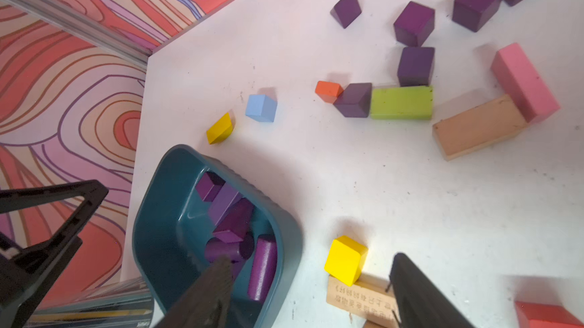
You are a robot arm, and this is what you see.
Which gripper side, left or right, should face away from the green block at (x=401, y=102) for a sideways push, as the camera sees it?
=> left
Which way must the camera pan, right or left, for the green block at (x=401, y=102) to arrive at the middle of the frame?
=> right
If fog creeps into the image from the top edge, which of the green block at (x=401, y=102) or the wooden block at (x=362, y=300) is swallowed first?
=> the green block
